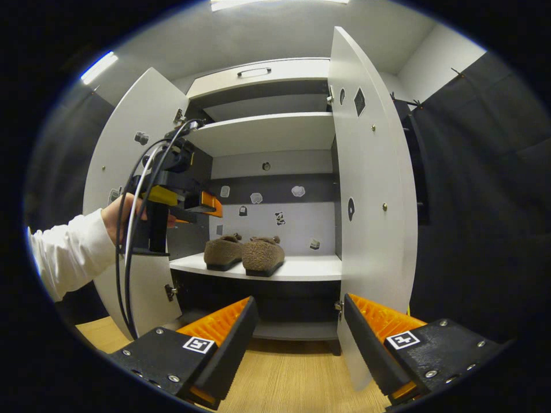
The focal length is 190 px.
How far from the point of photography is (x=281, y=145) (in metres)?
0.648

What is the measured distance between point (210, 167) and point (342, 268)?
662 mm

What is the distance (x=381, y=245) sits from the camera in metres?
0.172

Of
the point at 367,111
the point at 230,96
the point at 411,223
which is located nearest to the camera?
the point at 411,223

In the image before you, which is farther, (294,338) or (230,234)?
(230,234)

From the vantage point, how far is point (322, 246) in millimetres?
643

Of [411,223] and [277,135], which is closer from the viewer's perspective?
[411,223]

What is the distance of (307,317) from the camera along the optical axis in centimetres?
44.2

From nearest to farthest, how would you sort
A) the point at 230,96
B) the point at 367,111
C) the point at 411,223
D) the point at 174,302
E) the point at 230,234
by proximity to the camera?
the point at 411,223, the point at 367,111, the point at 174,302, the point at 230,96, the point at 230,234

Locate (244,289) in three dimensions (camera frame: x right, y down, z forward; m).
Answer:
(-0.129, 0.361, 0.649)

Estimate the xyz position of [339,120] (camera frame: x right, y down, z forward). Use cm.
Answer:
(13.4, -21.5, 34.5)

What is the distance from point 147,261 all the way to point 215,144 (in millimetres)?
495

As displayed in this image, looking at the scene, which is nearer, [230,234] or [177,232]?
[177,232]

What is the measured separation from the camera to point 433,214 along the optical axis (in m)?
0.692

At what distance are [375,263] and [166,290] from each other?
1.736 ft

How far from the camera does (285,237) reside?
2.212 feet

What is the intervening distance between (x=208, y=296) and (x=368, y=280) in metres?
0.615

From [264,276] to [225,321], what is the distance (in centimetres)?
27.7

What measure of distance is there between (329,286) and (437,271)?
1.998ft

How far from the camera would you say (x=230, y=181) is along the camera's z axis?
0.735 meters

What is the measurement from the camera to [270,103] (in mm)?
599

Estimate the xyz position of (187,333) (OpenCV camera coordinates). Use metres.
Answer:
(-0.059, 0.088, 0.079)

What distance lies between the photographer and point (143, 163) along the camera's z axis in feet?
1.201
